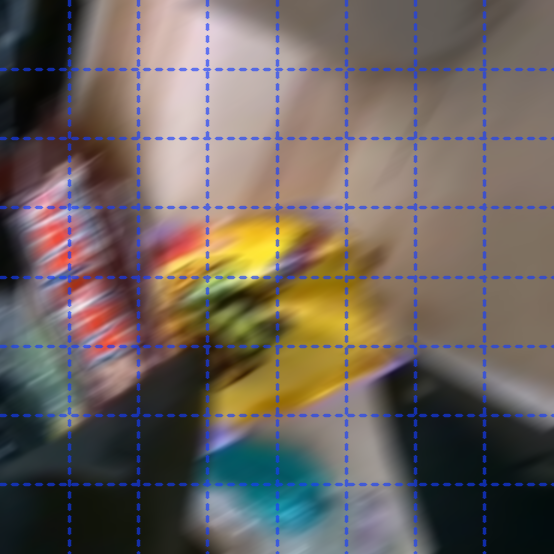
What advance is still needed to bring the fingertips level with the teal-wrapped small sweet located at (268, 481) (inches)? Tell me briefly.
About 0.9 inches, forward only.
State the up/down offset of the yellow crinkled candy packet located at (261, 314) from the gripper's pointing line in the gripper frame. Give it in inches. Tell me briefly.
Looks like 0.6 inches up.
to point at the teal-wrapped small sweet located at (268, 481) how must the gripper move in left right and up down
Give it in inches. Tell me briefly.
Move the gripper 0.2 inches left and 2.0 inches down.
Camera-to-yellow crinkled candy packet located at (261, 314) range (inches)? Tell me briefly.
About 4.0 inches.
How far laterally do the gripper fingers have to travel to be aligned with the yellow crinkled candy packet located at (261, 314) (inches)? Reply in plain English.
For the yellow crinkled candy packet located at (261, 314): 0.4 inches left.
